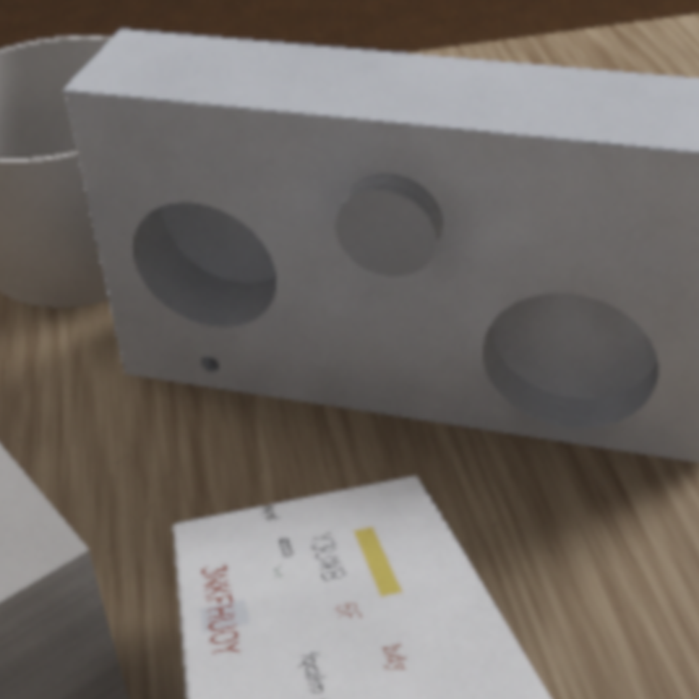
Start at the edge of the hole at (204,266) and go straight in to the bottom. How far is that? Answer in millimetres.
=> 19
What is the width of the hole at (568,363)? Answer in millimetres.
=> 43
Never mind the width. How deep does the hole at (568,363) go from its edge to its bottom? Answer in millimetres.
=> 11
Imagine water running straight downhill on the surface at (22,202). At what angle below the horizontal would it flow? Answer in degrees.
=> 89
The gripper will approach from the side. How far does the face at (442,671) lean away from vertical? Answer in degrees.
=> 66
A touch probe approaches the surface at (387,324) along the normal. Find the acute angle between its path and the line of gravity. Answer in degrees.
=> 90
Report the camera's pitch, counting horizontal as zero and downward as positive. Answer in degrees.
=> 40
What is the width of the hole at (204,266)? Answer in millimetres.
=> 39
